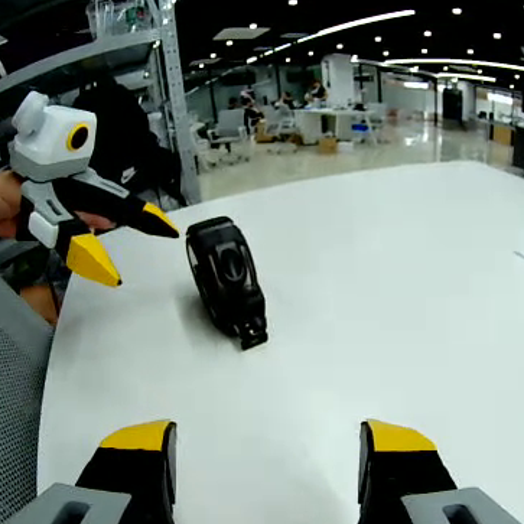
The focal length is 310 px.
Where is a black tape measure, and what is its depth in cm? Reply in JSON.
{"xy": [221, 259], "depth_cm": 24.5}
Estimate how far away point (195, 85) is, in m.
4.990
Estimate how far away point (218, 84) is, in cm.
504.2
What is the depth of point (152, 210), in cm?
28.9
